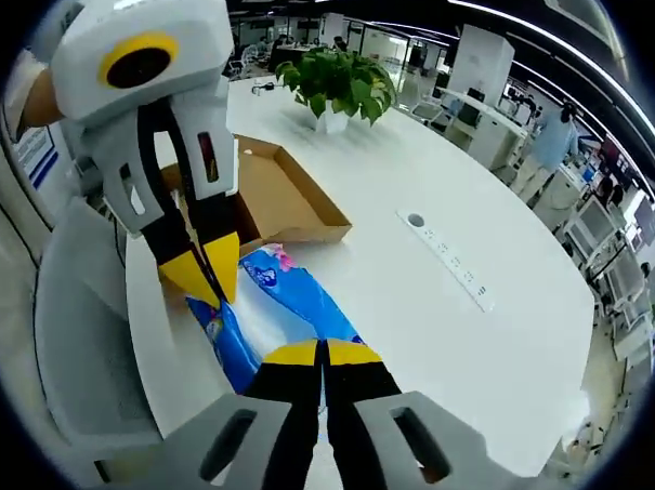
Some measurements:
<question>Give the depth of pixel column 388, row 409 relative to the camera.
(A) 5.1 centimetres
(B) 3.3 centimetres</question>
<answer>A</answer>
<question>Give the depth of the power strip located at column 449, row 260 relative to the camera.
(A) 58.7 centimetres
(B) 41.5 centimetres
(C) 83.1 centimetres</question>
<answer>B</answer>
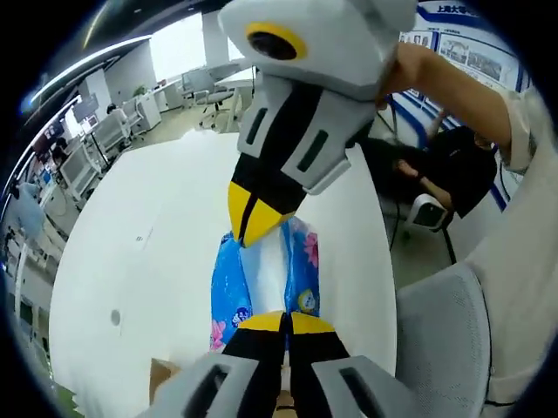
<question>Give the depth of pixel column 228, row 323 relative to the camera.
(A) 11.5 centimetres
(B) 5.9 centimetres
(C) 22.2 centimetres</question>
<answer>A</answer>
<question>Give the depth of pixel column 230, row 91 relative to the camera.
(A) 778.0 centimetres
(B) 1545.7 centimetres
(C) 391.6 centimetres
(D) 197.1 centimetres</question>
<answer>D</answer>
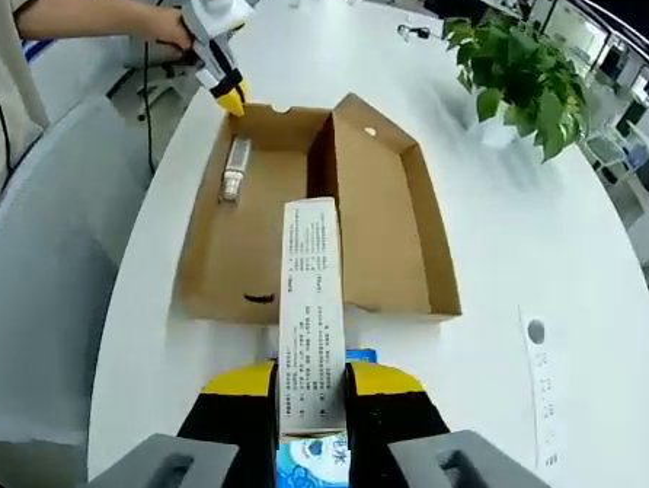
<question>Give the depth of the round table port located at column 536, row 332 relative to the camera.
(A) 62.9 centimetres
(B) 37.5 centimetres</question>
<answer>B</answer>
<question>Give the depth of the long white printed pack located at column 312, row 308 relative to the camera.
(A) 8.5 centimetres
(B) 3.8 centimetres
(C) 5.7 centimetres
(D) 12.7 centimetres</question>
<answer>D</answer>
